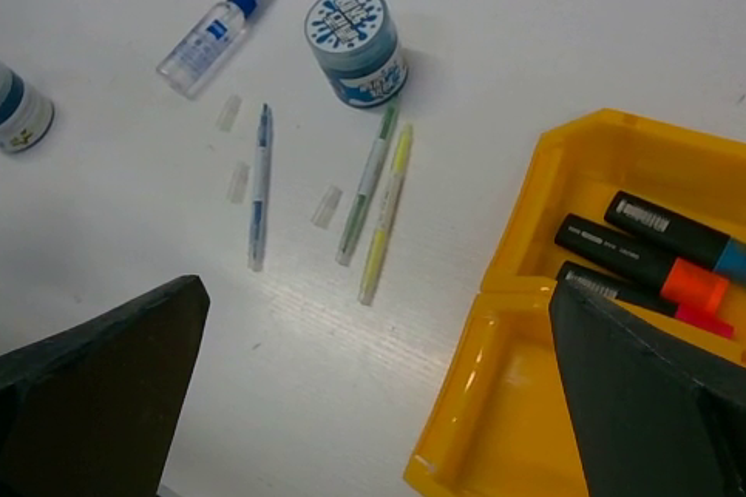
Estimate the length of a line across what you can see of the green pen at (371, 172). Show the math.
True size ~ 13.2 cm
Edge pixels: (341, 265), (394, 106)
Size in pixels = sqrt((394 - 341)**2 + (265 - 106)**2) = 168 px
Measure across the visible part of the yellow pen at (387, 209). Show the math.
True size ~ 14.3 cm
Edge pixels: (364, 304), (409, 125)
Size in pixels = sqrt((409 - 364)**2 + (304 - 125)**2) = 185 px
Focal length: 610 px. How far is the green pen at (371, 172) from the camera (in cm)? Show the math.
Distance from the camera = focal length * true size / size in pixels = 610 * 13.2 / 168 = 47.9 cm
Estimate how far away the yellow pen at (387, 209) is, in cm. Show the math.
Distance from the camera = focal length * true size / size in pixels = 610 * 14.3 / 185 = 47.2 cm
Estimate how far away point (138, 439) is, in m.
0.11
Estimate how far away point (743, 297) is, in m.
0.37
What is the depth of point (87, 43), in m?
0.59
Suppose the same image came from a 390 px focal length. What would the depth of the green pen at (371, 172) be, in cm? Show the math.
Distance from the camera = focal length * true size / size in pixels = 390 * 13.2 / 168 = 30.6 cm
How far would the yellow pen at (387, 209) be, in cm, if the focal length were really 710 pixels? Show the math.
Distance from the camera = focal length * true size / size in pixels = 710 * 14.3 / 185 = 54.9 cm
